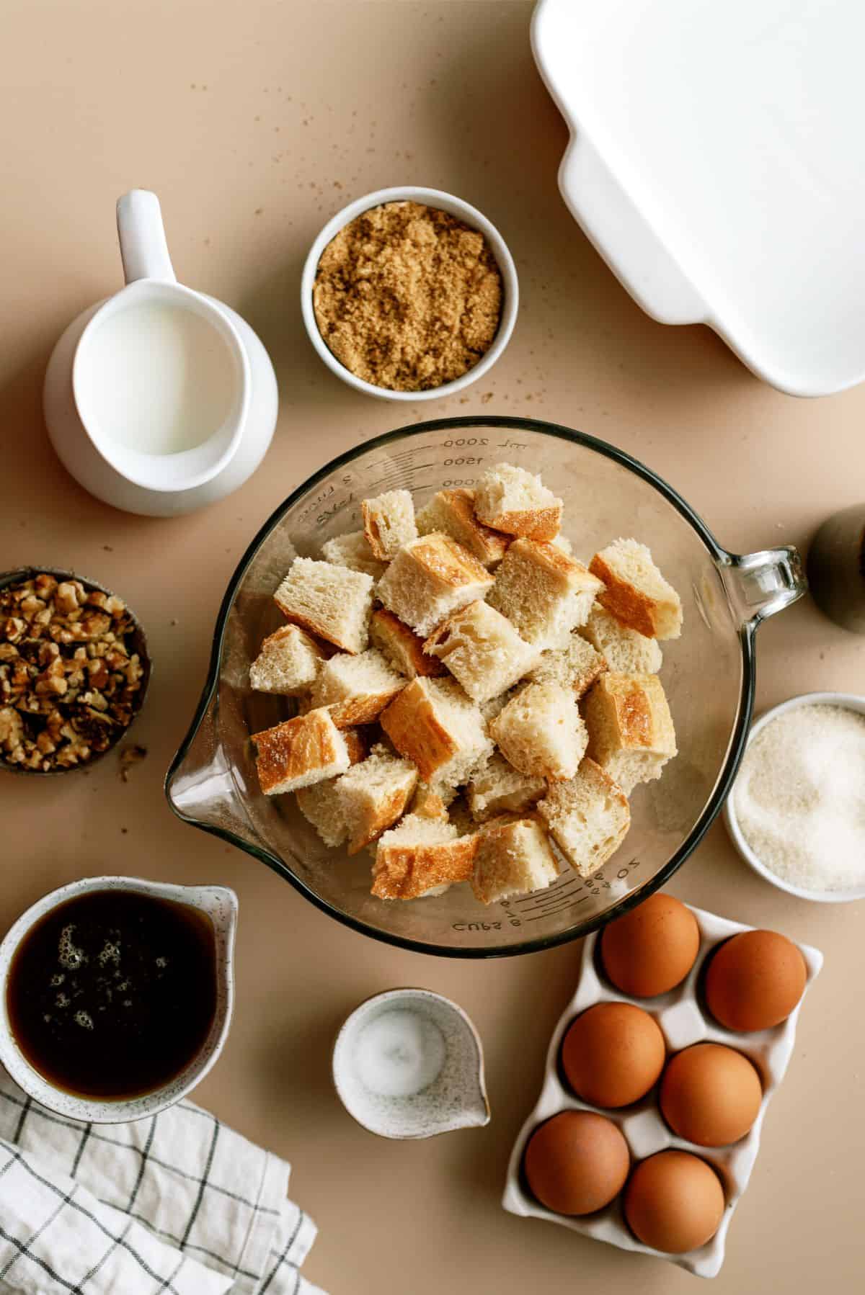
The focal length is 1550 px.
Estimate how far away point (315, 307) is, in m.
0.669
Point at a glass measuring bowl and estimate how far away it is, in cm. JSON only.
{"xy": [592, 522], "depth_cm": 65.9}
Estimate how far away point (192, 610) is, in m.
0.687
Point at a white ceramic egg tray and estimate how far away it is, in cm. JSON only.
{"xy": [647, 1113], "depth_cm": 68.7}
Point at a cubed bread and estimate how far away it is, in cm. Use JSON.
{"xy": [587, 817], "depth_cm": 58.0}
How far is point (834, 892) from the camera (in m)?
0.703
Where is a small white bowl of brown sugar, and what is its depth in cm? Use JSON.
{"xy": [410, 293], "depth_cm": 66.2}
